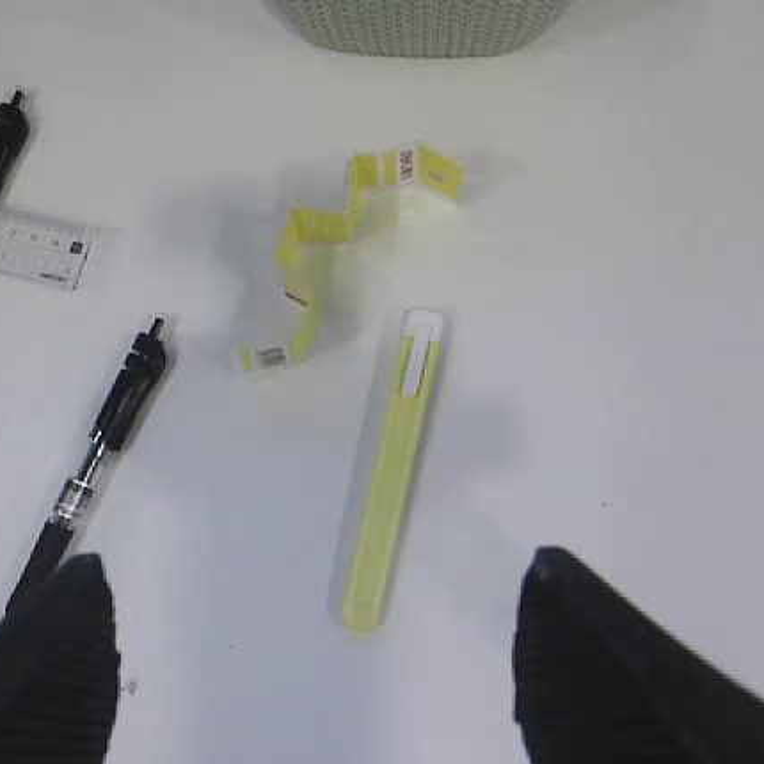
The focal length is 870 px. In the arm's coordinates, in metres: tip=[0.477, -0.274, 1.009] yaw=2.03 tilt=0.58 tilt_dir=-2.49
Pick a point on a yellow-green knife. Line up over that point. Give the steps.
Yellow-green knife: at (418, 354)
Spot straight below the gripper: (370, 535)
Offset right in the picture ~ 0.021 m
Offset up in the picture ~ 0.071 m
Picture right, in the arm's axes = (cos(yaw), sin(yaw)) = (cos(2.03), sin(2.03)) = (-0.443, 0.896)
Picture up, in the arm's axes = (-sin(yaw), cos(yaw)) = (-0.896, -0.443)
Move = offset right * picture right + offset up * picture up = 0.021 * (-0.443, 0.896) + 0.071 * (-0.896, -0.443) = (-0.073, -0.013) m
Target = tip + move = (0.477, -0.274) + (-0.073, -0.013) = (0.404, -0.287) m
Length of the move = sqrt((-0.073)**2 + (-0.013)**2) = 0.074 m
Already lined up (within 0.02 m)? 0.074 >= 0.02, so no
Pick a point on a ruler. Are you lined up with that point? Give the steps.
Ruler: at (32, 247)
Spot straight below the gripper: (370, 535)
Offset right in the picture ~ -0.143 m
Offset up in the picture ~ 0.124 m
Picture right, in the arm's axes = (cos(yaw), sin(yaw)) = (cos(2.03), sin(2.03)) = (-0.443, 0.896)
Picture up, in the arm's axes = (-sin(yaw), cos(yaw)) = (-0.896, -0.443)
Move = offset right * picture right + offset up * picture up = -0.143 * (-0.443, 0.896) + 0.124 * (-0.896, -0.443) = (-0.048, -0.183) m
Target = tip + move = (0.477, -0.274) + (-0.048, -0.183) = (0.429, -0.457) m
Length of the move = sqrt((-0.048)**2 + (-0.183)**2) = 0.189 m
Lined up (within 0.02 m)? 0.189 >= 0.02, so no
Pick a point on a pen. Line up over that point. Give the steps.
Pen: at (7, 132)
Spot straight below the gripper: (370, 535)
Offset right in the picture ~ -0.159 m
Offset up in the picture ~ 0.180 m
Picture right, in the arm's axes = (cos(yaw), sin(yaw)) = (cos(2.03), sin(2.03)) = (-0.443, 0.896)
Picture up, in the arm's axes = (-sin(yaw), cos(yaw)) = (-0.896, -0.443)
Move = offset right * picture right + offset up * picture up = -0.159 * (-0.443, 0.896) + 0.180 * (-0.896, -0.443) = (-0.091, -0.222) m
Target = tip + move = (0.477, -0.274) + (-0.091, -0.222) = (0.386, -0.496) m
Length of the move = sqrt((-0.091)**2 + (-0.222)**2) = 0.240 m
Already lined up (within 0.02 m)? 0.240 >= 0.02, so no
